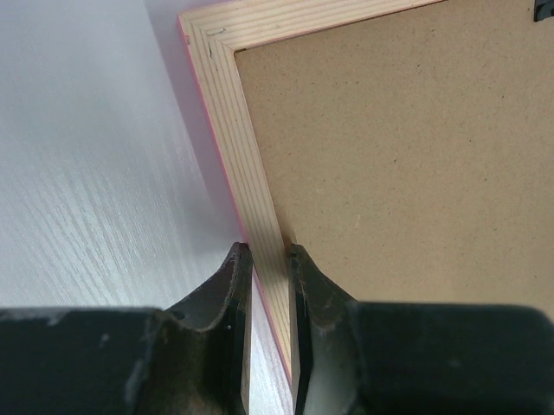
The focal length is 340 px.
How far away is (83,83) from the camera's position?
116mm

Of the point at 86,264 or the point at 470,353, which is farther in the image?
the point at 86,264

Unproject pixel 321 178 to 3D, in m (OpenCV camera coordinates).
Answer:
(0.019, -0.014, 0.152)

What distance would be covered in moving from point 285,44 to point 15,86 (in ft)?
0.310

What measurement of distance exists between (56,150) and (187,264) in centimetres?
6.7

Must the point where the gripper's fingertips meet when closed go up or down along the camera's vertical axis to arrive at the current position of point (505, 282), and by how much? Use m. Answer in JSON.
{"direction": "down", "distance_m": 0.027}

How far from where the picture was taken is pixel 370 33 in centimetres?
13.7

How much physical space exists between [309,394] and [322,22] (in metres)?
0.124

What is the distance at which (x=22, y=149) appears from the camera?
11.8 cm

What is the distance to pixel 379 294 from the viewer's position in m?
0.182

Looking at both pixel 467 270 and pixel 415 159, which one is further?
pixel 467 270

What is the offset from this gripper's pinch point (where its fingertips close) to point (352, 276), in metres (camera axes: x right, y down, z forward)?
(0.042, 0.016, 0.025)

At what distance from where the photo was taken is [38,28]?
10.8cm

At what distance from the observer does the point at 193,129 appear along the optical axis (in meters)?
0.132

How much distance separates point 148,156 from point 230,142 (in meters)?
0.032

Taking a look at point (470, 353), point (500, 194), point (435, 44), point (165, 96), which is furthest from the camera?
point (500, 194)

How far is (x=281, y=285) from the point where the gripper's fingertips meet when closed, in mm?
20

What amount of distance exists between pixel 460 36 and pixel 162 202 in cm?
14.7

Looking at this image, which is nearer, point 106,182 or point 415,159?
point 106,182

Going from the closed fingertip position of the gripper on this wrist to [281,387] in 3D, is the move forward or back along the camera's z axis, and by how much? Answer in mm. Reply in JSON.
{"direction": "forward", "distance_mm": 41}

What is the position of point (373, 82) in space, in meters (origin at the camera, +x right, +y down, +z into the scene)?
(0.041, -0.054, 0.144)

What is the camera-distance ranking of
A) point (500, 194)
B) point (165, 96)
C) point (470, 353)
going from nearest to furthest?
point (470, 353), point (165, 96), point (500, 194)

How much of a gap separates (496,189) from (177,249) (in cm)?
16.6

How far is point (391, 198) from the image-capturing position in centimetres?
16.5

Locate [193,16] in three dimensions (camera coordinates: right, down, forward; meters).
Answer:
(-0.029, -0.066, 0.115)

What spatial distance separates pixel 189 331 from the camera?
0.042 meters

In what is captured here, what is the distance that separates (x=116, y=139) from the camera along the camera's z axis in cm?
12.5
